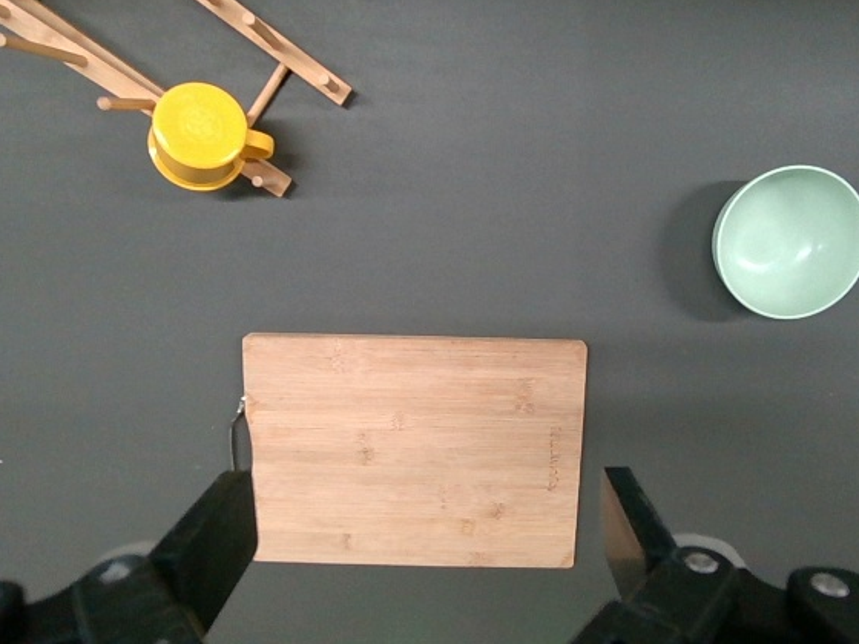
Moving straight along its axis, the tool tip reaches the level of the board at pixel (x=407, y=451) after 413 mm.
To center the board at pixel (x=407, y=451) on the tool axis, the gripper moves 50 mm to the left and 142 mm down.
